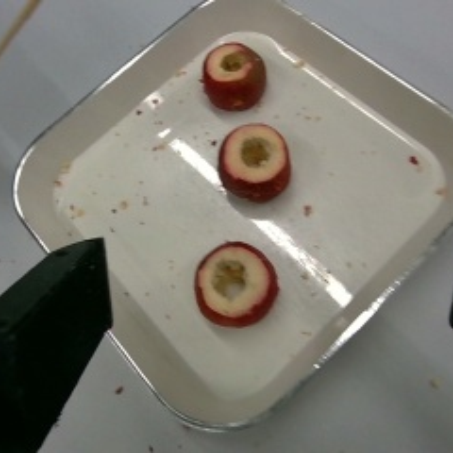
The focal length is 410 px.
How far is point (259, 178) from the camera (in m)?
0.154
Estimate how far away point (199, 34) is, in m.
0.201
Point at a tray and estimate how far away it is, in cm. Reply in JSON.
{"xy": [117, 176], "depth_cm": 18.7}
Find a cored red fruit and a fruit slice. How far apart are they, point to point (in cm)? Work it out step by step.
Cored red fruit: at (253, 153), depth ≈ 16.4 cm
Fruit slice: at (236, 287), depth ≈ 14.6 cm
Difference across the image ≈ 5.1 cm
Depth difference = 16.4 - 14.6 = 1.8 cm
Distance = sqrt(difference across the image^2 + depth difference^2) = sqrt(5.1^2 + 1.8^2) = 5.4 cm
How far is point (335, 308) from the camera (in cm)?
15.3
